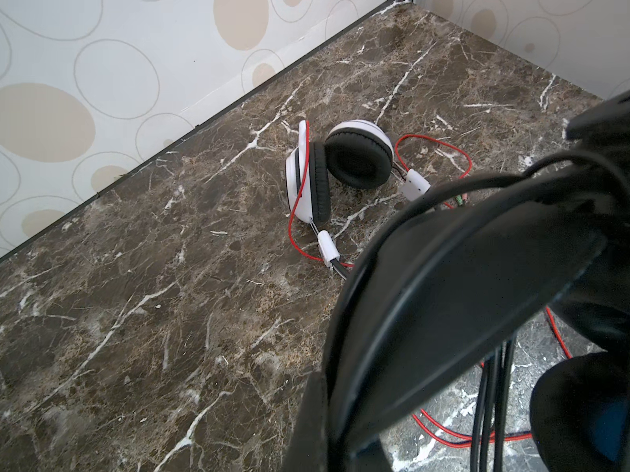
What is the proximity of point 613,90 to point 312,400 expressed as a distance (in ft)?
2.455

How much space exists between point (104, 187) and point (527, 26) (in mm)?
857

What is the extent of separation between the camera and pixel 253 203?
1.370 ft

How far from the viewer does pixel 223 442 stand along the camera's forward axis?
0.297m

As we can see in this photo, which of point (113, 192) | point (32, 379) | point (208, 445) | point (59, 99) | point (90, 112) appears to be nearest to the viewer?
point (208, 445)

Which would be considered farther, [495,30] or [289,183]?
[495,30]

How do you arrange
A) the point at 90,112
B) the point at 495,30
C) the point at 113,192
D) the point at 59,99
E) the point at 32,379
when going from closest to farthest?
the point at 32,379 < the point at 59,99 < the point at 90,112 < the point at 113,192 < the point at 495,30

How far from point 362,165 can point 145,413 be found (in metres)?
0.382

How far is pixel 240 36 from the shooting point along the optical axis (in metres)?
0.481

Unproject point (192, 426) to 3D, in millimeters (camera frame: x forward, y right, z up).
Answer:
(308, -136, -200)

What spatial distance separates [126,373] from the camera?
13.35 inches

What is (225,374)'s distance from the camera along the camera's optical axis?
32.5 centimetres

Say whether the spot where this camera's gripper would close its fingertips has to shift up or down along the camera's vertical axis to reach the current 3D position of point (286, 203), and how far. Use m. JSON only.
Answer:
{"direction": "up", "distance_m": 0.097}

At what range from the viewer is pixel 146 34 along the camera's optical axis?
399mm

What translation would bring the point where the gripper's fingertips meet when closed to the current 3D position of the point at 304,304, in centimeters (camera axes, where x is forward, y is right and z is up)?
(25.2, -1.8, -3.3)

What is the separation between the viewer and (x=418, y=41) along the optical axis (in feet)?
1.747

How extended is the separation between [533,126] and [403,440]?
0.486m

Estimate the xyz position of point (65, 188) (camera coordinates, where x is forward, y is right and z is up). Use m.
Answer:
(0.453, -0.396, 0.071)

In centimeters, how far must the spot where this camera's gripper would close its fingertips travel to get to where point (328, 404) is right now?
2.4

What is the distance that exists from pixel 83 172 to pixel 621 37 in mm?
928

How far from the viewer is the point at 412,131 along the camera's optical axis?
0.440 metres

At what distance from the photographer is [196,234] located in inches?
16.00

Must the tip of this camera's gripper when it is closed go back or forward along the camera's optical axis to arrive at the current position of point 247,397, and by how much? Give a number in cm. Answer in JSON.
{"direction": "forward", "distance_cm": 21.8}

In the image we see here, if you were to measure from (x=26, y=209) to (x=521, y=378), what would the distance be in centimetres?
71.6

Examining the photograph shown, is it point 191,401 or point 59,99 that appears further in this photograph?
point 59,99

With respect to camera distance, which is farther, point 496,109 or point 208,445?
point 496,109

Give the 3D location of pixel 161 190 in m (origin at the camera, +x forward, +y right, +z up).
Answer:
(0.446, -0.245, 0.068)
